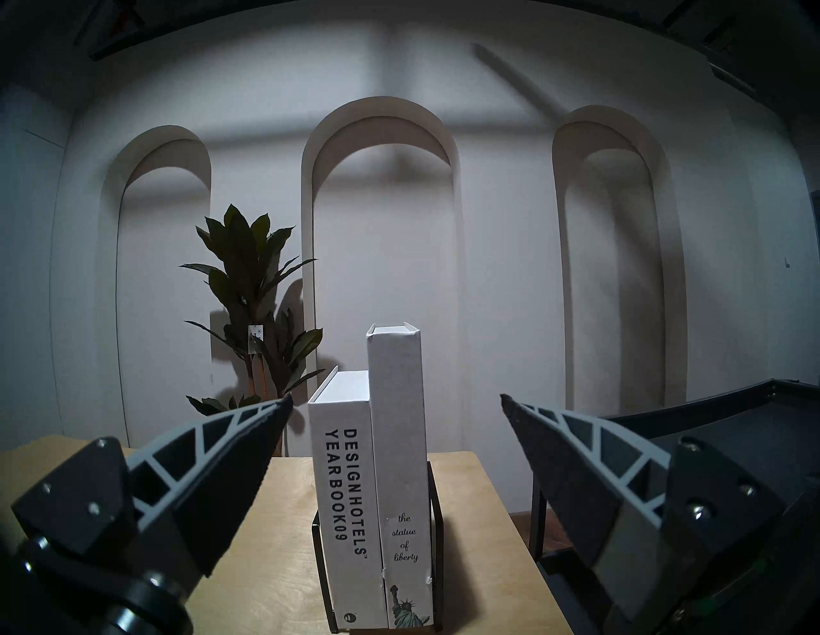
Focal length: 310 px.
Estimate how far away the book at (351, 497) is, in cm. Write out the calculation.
Actual size ≈ 4.5 cm
Endpoints: (317, 500), (376, 496)
Size in the image = sqrt((376 - 317)^2 + (500 - 496)^2) = 59 px
Distance = focal length * actual size / size in the image = 310 * 4.5 / 59 = 23.6 cm
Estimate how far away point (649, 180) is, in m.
1.719
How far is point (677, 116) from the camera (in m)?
1.541
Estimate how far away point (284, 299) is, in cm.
149.6
